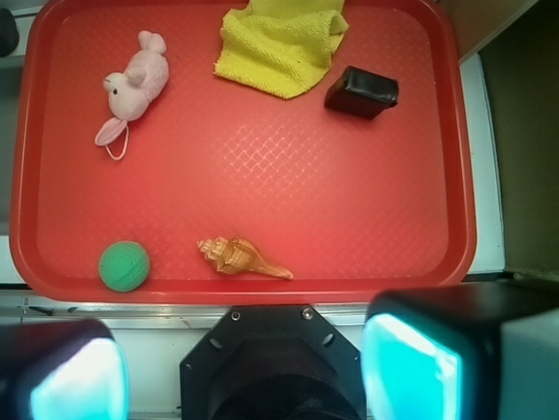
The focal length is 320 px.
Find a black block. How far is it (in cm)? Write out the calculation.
Location: (362, 93)
Edges: (333, 85), (397, 103)
Apparent size = sqrt((397 - 333)^2 + (103 - 85)^2) = 66 px
Actual size: about 5.5 cm
Distance from the camera = focal length * actual size / apparent size = 320 * 5.5 / 66 = 26.7 cm
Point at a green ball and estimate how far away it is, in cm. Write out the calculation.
Location: (124, 263)
Edges: (124, 241), (124, 292)
Apparent size = 292 - 241 = 51 px
Actual size: about 3.9 cm
Distance from the camera = focal length * actual size / apparent size = 320 * 3.9 / 51 = 24.5 cm
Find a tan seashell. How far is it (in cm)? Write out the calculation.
Location: (241, 257)
Edges: (244, 272), (246, 240)
Apparent size = sqrt((246 - 244)^2 + (272 - 240)^2) = 32 px
Actual size: about 2.6 cm
Distance from the camera = focal length * actual size / apparent size = 320 * 2.6 / 32 = 26.0 cm
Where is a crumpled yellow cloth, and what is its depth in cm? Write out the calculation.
Location: (282, 38)
Edges: (224, 16), (335, 50)
Apparent size = sqrt((335 - 224)^2 + (50 - 16)^2) = 116 px
Actual size: about 10.5 cm
Distance from the camera = focal length * actual size / apparent size = 320 * 10.5 / 116 = 29.0 cm
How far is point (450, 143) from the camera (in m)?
0.29
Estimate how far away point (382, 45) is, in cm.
30.6
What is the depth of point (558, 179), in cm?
24.2
